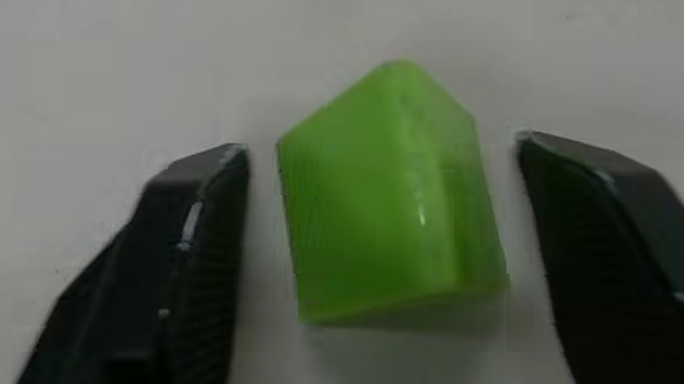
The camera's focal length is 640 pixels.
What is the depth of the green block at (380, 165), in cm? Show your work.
Real span ≈ 3.1 cm
Endpoints: (364, 78), (406, 306)
Span in the image = sqrt((406 - 364)^2 + (306 - 78)^2) = 232 px
Depth = focal length * real span / span in the image = 640 * 3.1 / 232 = 8.6 cm
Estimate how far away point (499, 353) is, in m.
0.088
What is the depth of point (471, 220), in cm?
8.2
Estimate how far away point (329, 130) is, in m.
0.089
